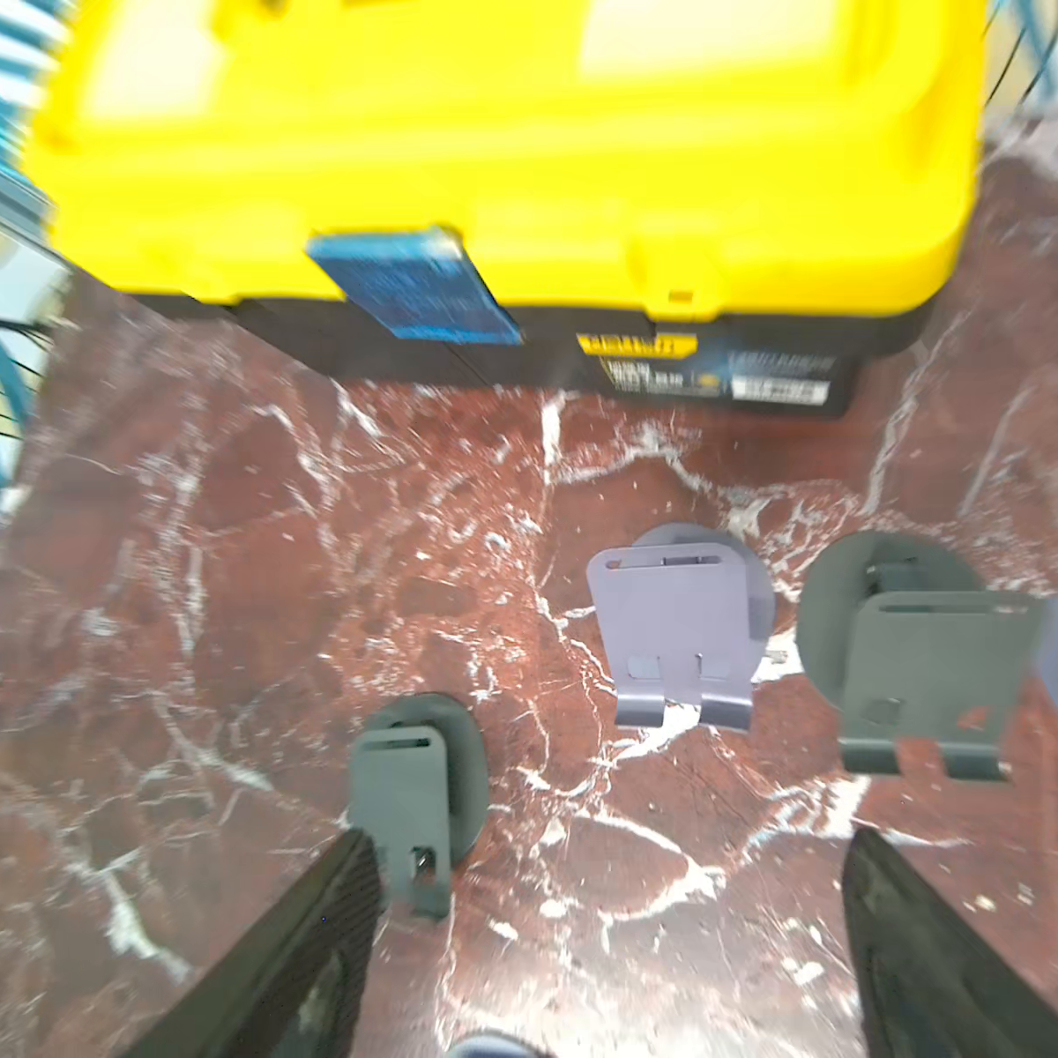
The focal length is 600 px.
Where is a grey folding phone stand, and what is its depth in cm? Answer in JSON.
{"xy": [914, 644], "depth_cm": 20.6}
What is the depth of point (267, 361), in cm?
42.4
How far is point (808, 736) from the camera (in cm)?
27.7
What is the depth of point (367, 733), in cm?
31.8
